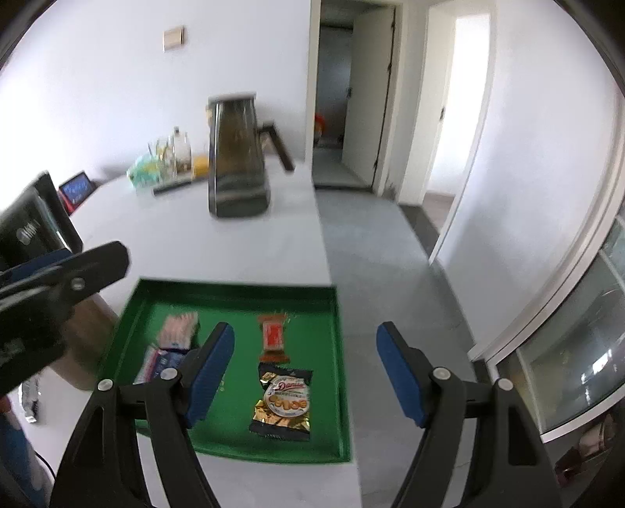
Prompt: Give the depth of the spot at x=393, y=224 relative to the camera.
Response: 189.1 centimetres.

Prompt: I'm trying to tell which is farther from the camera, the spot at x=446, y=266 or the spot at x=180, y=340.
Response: The spot at x=446, y=266.

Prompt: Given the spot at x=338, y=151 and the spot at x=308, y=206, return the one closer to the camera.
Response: The spot at x=308, y=206.

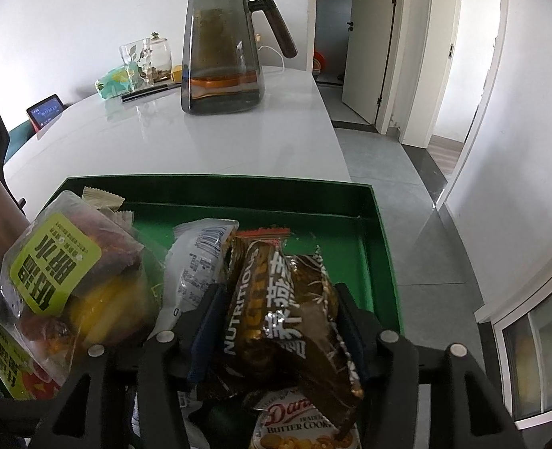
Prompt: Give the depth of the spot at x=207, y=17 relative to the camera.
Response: 24.6 centimetres.

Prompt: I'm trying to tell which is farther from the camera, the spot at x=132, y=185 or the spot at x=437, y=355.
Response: The spot at x=132, y=185.

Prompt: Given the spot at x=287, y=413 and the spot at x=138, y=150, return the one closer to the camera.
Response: The spot at x=287, y=413.

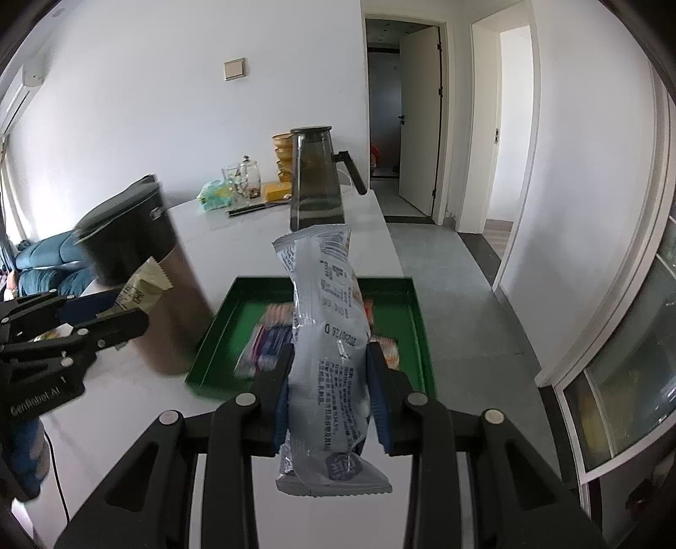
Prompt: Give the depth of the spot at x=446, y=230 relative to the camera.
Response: 224.5 centimetres.

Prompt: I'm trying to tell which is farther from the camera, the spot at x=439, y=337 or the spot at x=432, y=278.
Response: The spot at x=432, y=278.

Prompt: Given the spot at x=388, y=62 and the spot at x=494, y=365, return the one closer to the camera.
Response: The spot at x=494, y=365.

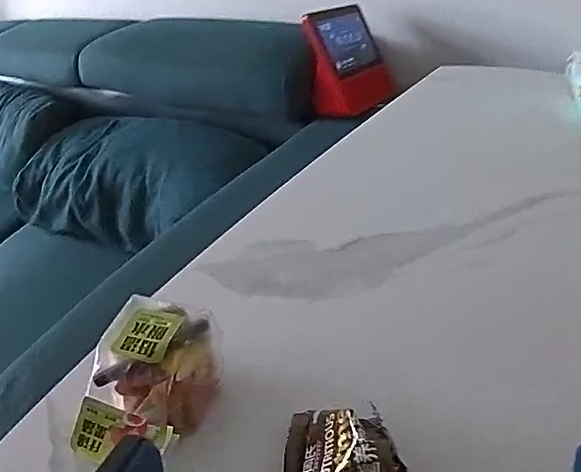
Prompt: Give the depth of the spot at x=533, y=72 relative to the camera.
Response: 82.9 centimetres.

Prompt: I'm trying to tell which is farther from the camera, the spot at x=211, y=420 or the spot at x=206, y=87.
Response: The spot at x=206, y=87.

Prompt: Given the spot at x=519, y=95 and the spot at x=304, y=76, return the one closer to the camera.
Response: The spot at x=519, y=95.

